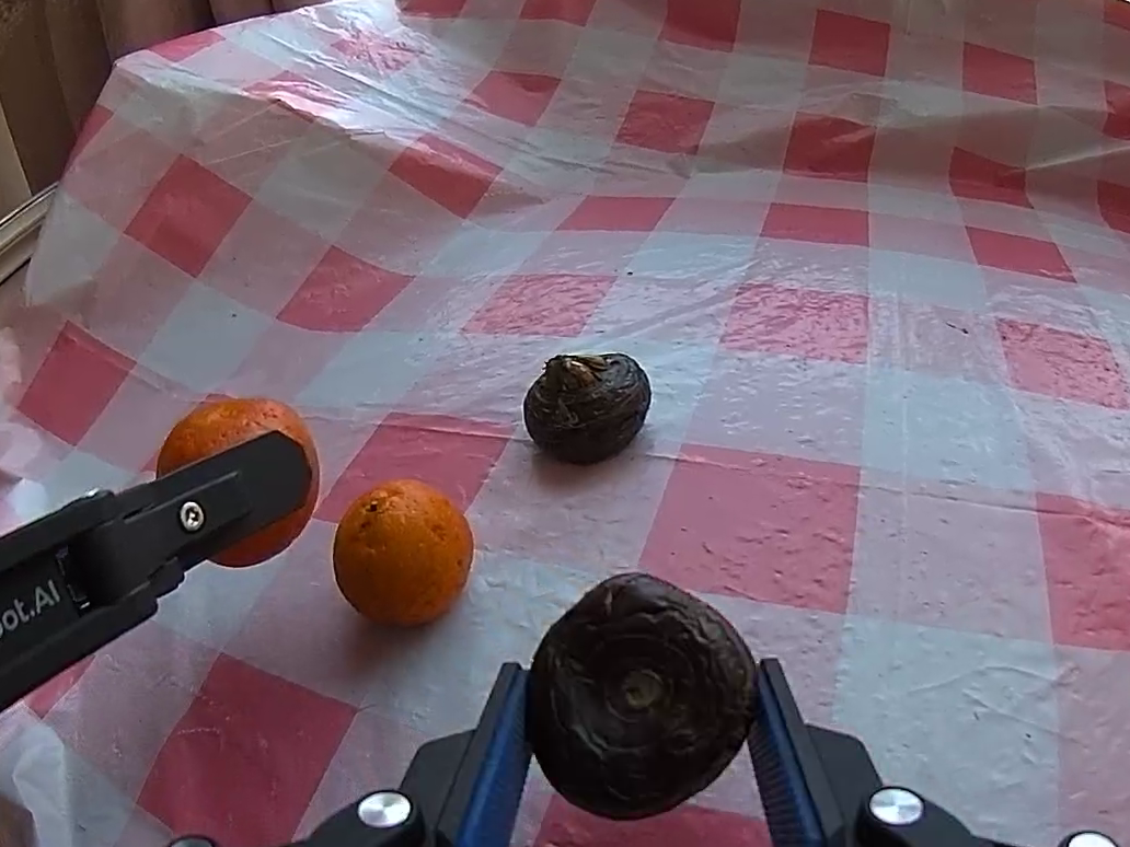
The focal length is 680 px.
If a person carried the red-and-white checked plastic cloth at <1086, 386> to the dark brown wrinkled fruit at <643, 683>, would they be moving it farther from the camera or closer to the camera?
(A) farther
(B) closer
(B) closer
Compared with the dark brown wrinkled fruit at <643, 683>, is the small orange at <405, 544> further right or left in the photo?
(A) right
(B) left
(B) left
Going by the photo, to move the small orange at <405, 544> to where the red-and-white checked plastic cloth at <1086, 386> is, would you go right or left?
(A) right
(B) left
(A) right
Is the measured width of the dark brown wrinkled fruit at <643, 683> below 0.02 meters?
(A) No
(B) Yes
(A) No
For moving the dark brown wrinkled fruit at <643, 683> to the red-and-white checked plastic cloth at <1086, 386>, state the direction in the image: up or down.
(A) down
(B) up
(B) up
